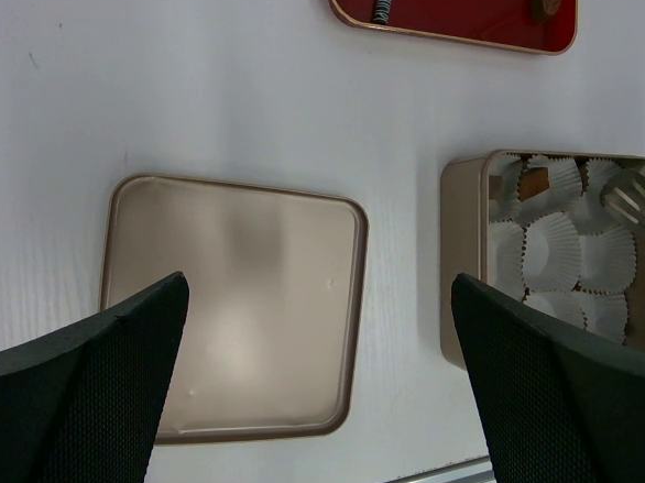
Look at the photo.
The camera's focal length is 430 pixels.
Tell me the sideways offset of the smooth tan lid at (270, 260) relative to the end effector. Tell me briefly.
That's 4.0cm to the left.
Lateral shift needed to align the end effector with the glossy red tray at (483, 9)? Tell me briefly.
Looks like 14.3cm to the right.
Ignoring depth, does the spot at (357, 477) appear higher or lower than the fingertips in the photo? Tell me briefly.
The spot at (357, 477) is lower in the photo.
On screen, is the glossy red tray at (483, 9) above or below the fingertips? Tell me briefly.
In the image, the glossy red tray at (483, 9) is above the fingertips.
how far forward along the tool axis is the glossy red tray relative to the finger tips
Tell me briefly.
31.1cm in the pointing direction.
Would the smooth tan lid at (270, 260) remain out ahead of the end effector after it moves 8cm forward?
Yep.
